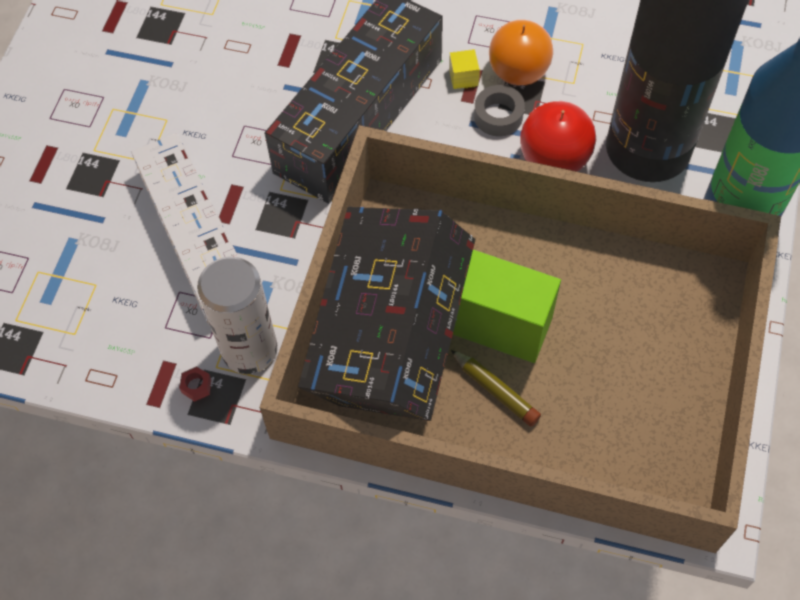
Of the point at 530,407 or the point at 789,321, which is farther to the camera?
the point at 789,321

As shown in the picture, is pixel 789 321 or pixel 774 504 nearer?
pixel 774 504

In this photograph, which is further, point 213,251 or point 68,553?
point 68,553

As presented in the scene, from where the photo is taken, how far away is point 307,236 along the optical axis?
3.665 feet

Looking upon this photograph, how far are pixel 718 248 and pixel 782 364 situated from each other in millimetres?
842

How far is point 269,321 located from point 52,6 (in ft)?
1.671

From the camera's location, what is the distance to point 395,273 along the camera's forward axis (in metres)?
0.945

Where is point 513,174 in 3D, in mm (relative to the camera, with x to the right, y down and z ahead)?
(107, -118, 1069)

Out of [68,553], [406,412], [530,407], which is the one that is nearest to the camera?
[406,412]

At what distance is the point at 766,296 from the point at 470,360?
266 mm

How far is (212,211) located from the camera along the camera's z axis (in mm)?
1087

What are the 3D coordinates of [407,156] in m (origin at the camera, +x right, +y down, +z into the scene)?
(0.007, -0.138, 1.090)

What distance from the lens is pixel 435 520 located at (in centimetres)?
173.9

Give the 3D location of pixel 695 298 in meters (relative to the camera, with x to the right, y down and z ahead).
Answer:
(0.280, -0.001, 1.074)

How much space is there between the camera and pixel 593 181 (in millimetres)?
1052

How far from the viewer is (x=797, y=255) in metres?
1.941

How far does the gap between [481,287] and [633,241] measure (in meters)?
0.196

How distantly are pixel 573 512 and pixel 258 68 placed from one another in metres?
0.578

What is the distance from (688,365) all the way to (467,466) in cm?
24.5

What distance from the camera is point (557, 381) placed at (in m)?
1.038

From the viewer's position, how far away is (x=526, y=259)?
109.7 centimetres

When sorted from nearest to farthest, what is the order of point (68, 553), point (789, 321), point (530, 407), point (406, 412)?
1. point (406, 412)
2. point (530, 407)
3. point (68, 553)
4. point (789, 321)

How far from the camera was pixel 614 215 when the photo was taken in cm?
108.3
